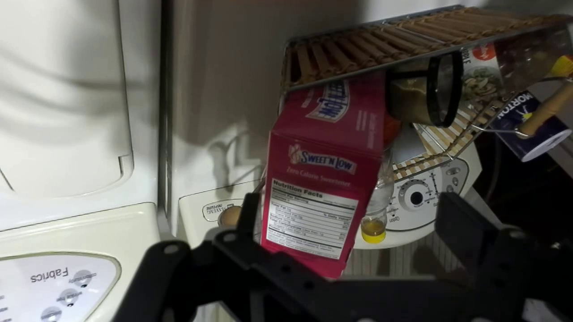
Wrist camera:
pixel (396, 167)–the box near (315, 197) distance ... 308 millimeters.
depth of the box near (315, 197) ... 206 millimeters.
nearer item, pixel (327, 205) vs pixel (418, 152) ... Pixel (327, 205).
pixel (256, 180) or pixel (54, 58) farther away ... Pixel (256, 180).
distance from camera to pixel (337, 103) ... 224 millimeters.
